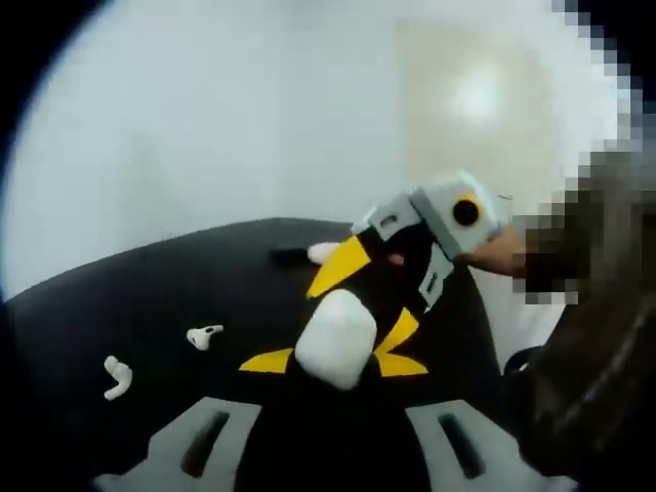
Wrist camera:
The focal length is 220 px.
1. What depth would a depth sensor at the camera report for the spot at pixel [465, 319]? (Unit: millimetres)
175
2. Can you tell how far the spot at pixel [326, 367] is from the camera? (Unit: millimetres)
85
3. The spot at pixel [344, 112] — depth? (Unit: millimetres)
675
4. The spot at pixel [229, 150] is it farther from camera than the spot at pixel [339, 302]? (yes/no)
Yes
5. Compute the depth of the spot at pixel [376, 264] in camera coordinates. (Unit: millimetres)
138
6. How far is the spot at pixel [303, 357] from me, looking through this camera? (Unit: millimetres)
89
